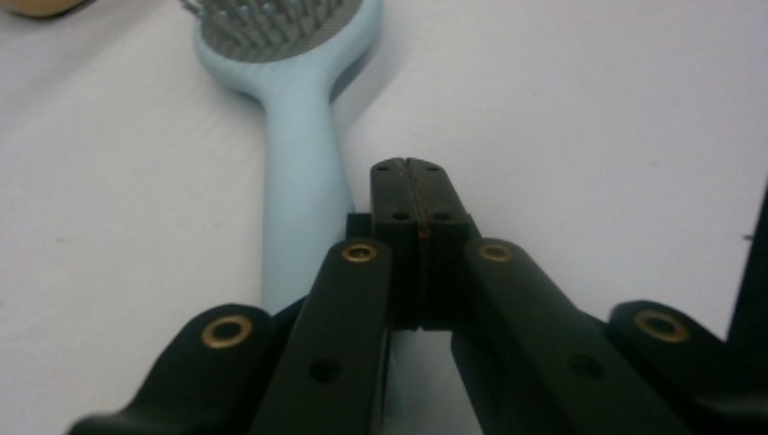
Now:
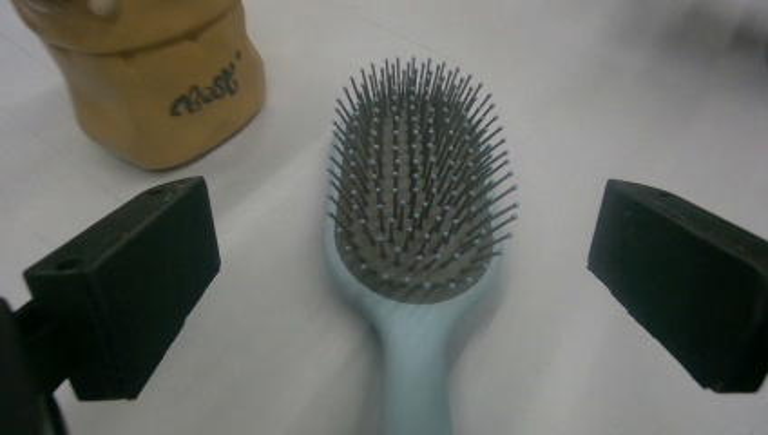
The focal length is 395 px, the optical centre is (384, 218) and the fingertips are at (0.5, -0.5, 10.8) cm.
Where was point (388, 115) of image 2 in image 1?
out of view
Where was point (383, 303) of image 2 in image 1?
[249, 68]
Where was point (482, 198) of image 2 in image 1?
out of view
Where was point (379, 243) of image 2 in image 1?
[237, 15]
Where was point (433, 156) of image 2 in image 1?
out of view
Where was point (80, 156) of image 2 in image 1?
out of view
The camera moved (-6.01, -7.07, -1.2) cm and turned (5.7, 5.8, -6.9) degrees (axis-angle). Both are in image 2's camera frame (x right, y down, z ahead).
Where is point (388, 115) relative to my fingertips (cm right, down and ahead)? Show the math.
Match in image 1: out of view, so can't triangulate
Depth by eye ≈ 16.9 cm
Right of the camera = (x - centre x) × depth / focal length = (388 - 384) × 16.9 / 395 = 0.2 cm
Down from the camera = (y - centre y) × depth / focal length = (115 - 218) × 16.9 / 395 = -4.4 cm
From the fingertips = (right, down, depth) - fingertips = (0.2, -4.4, 16.9) - (0.5, -0.5, 10.8) = (-0.3, -3.9, 6.1) cm
Between the fingers? no
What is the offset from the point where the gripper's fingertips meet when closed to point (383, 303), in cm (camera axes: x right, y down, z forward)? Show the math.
Match in image 1: (249, 68)
Lens distortion: small
Without the rotation = (249, 68) rotated by (-5.7, -5.8, 6.9) degrees = (225, 89)
Parallax in y = 89 - 303 = -214 px
Pixels from centre = 89 - 218 = -129 px
Depth = (focal length × move down - pixels from centre × move ahead) / parallax = (395 × (-7.07) - (-129) × (-1.2)) / (-214) = (-2792.65 - 154.8) / (-214) = -2947.45 / (-214) = 13.8 cm
Right of the camera = (x - centre x) × depth / focal length = (383 - 384) × 13.8 / 395 = 0.0 cm
Down from the camera = (y - centre y) × depth / focal length = (303 - 218) × 13.8 / 395 = 3.0 cm
From the fingertips = (right, down, depth) - fingertips = (0.0, 3.0, 13.8) - (0.5, -0.5, 10.8) = (-0.5, 3.5, 3.0) cm
Between the fingers? no
